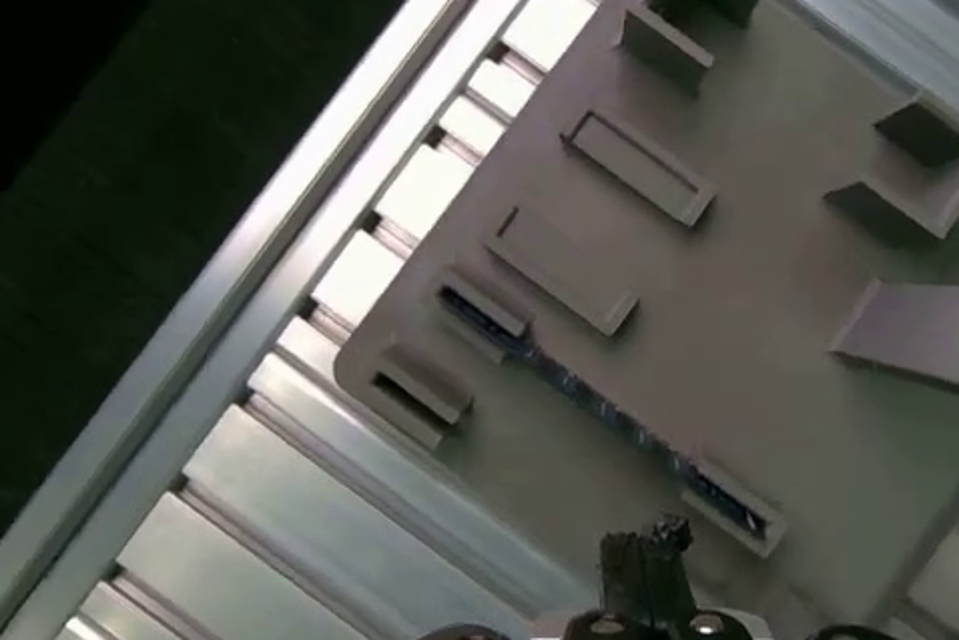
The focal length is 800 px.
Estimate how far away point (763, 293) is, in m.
0.291
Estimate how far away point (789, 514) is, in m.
0.288
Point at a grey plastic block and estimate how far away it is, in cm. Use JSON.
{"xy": [526, 239], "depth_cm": 28.1}
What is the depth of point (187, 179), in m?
1.094
